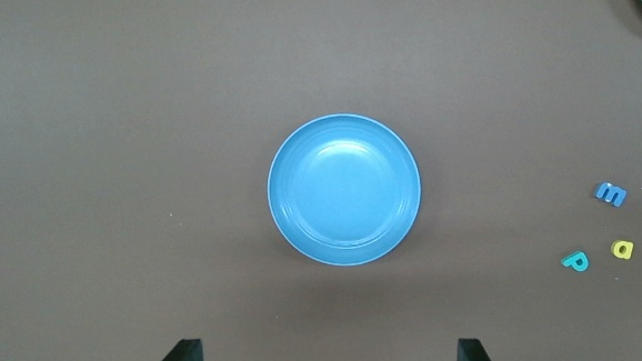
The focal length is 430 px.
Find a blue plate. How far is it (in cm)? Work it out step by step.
Position in the image: (344, 176)
Endpoints: (268, 189), (420, 189)
Size in the image = 420 − 268 = 152 px
Actual size ≈ 19.7 cm
Depth = focal length × actual size ÷ size in the image = 430 × 19.7 ÷ 152 = 55.7 cm
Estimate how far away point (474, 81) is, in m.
0.564
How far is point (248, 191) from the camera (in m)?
0.583
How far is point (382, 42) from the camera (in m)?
0.559
